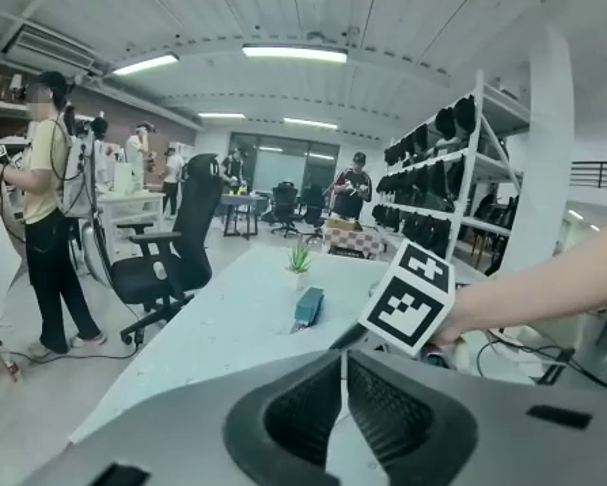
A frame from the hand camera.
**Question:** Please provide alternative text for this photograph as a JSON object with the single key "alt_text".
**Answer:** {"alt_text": "A wide-angle view of a white table in a busy workspace, with office chairs, shelves and several people in the background."}

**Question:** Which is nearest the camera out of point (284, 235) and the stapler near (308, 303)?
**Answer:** the stapler near (308, 303)

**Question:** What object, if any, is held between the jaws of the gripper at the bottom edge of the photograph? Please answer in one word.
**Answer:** Nothing

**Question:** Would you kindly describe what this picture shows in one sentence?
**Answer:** The picture shows a white table bearing a small potted plant and a blue-green stapler, with an arm and a cube bearing black-and-white markers at the right, in a large room where several people are standing.

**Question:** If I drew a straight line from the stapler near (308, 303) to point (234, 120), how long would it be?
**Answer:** approx 567 centimetres

